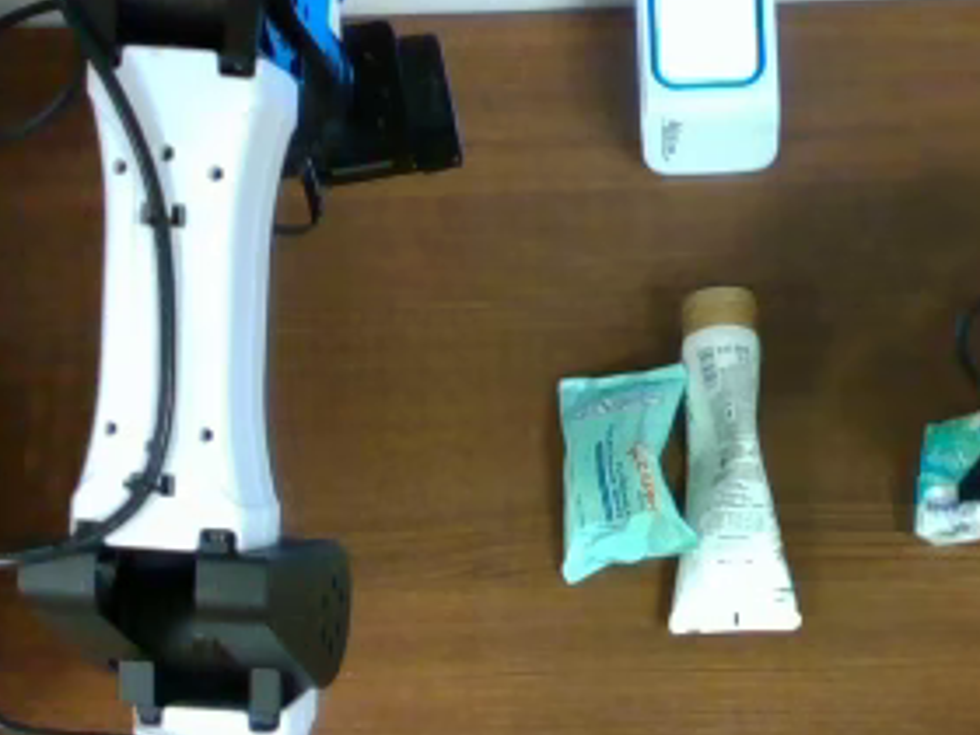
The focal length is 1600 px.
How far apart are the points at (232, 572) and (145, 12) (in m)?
0.199
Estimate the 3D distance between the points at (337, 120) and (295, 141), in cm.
2.2
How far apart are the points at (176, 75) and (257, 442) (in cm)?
13.5
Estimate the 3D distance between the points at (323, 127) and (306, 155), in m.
0.026
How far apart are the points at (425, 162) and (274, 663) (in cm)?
26.7
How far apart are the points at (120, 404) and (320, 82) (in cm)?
17.6
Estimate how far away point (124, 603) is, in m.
0.632
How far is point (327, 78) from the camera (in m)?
0.673
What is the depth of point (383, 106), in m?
0.743
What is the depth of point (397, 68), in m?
0.745
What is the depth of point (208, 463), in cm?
57.1
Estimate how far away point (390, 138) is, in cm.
74.2
